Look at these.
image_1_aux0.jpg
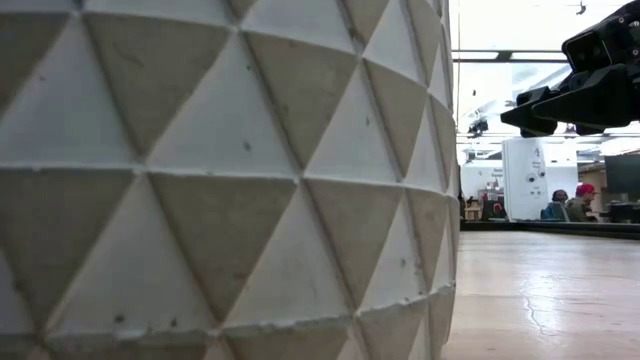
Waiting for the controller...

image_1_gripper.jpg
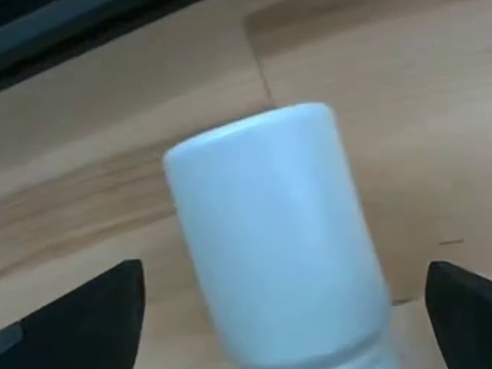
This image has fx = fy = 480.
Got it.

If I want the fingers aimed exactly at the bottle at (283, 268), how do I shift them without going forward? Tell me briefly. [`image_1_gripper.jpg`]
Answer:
0.1 in left and 0.3 in up, then it's aligned.
